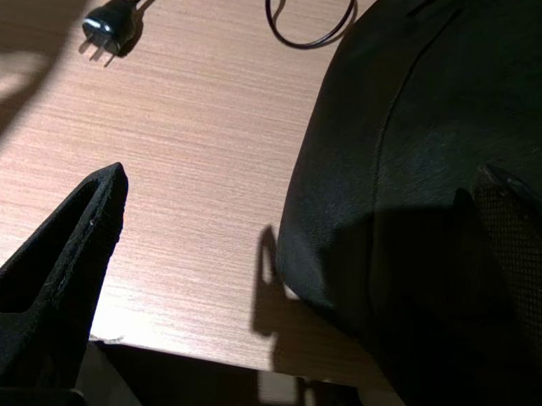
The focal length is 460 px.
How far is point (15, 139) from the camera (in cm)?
30.2
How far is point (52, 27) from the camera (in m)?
0.34
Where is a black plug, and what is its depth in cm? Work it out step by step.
Location: (109, 23)
Opposite edges: (93, 46), (131, 0)
Size in pixels = √((131 - 93)² + (46 - 0)²) = 60 px
Actual size ≈ 4.4 cm
Depth = focal length · actual size / size in pixels = 460 · 4.4 / 60 = 33.7 cm
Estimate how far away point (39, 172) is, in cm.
29.6
